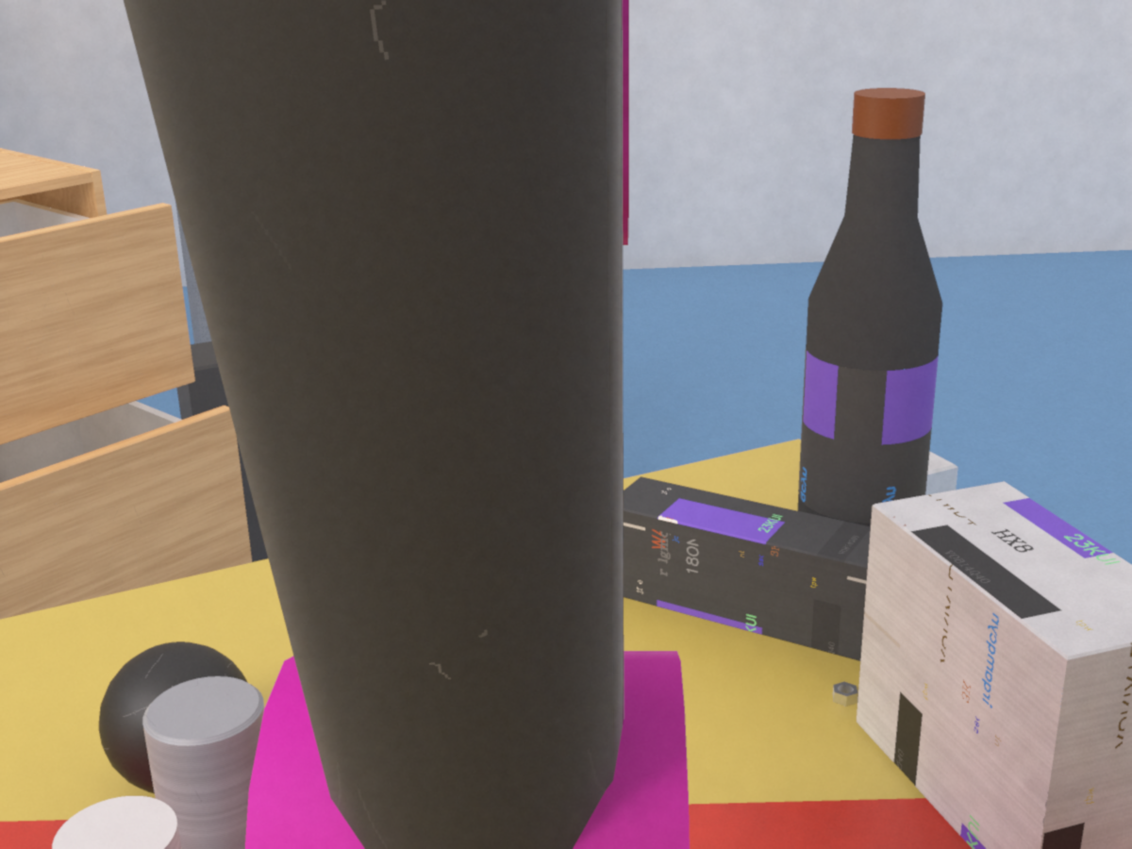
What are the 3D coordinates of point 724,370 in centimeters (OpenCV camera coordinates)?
(37.0, -12.7, 312.4)

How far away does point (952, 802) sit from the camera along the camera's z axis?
18.79 inches

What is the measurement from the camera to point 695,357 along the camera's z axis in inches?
126.24

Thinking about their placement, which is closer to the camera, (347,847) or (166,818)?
(347,847)

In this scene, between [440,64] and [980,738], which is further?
[980,738]

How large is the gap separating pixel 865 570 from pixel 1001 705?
0.13m

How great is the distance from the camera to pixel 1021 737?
43.1 centimetres

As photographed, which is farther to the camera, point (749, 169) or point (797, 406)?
point (749, 169)

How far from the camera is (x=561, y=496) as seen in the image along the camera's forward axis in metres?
0.16

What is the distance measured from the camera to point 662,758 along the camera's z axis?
220 millimetres

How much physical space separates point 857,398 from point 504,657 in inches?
17.53

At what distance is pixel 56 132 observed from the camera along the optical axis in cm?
368.0

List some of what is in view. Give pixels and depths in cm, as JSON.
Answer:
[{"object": "bottle", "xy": [873, 326], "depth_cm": 58.3}]

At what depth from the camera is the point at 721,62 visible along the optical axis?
12.243 ft

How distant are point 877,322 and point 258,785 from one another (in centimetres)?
42.0

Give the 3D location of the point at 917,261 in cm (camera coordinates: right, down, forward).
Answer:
(15.4, -7.1, 58.4)

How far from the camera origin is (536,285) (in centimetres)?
14.0

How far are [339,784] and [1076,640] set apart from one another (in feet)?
0.92
